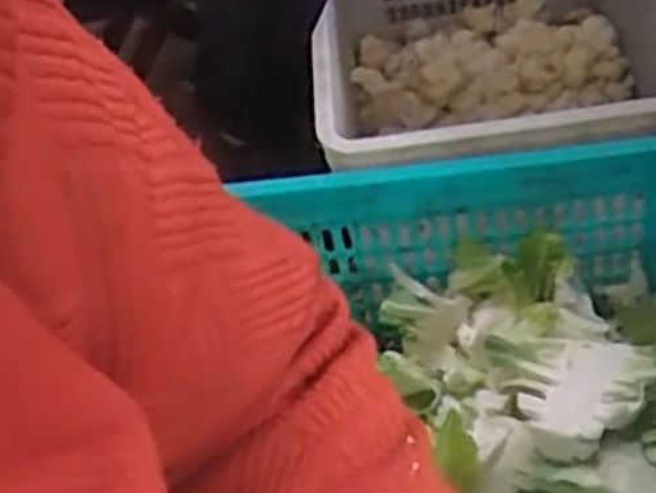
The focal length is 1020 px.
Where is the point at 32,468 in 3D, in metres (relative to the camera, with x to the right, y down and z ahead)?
(-0.057, 0.044, 0.207)

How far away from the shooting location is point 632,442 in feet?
2.35

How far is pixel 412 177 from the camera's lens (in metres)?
0.82

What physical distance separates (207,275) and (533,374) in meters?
0.50

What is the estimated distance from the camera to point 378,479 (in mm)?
327

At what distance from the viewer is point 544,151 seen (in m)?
0.81

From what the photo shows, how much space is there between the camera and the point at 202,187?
0.963 ft

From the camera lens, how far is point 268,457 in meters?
0.33

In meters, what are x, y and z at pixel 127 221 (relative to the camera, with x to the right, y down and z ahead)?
(-0.045, -0.005, 0.243)

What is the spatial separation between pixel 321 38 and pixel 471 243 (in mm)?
243

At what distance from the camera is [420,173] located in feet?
2.68

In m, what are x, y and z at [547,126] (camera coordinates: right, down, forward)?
(0.182, -0.099, 0.832)

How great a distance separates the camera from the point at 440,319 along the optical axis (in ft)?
2.73

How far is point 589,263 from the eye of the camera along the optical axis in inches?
34.54
